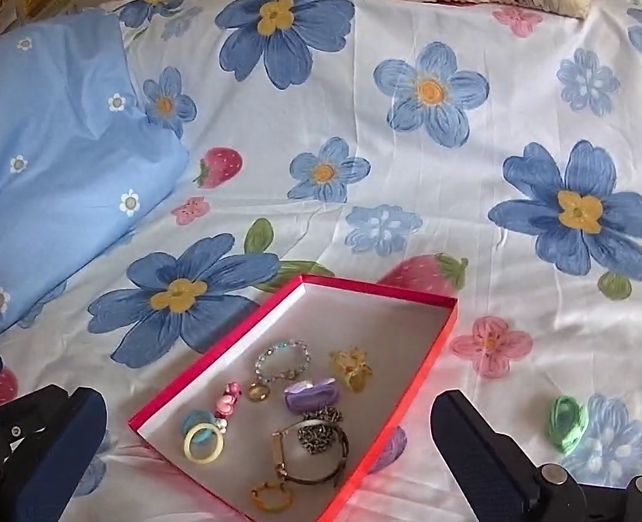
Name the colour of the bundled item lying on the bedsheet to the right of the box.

The bundled item is green.

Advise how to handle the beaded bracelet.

Lift gently, without pulling the beads

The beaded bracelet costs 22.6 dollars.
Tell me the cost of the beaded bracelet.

The beaded bracelet costs 22.6 dollars.

Checking: how far is the shallow red box at [352, 318] from my camera right now in millimeters? Answer in a sentence.

The camera sees the shallow red box at [352, 318] at a depth of 438 millimeters.

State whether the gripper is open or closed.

It is open

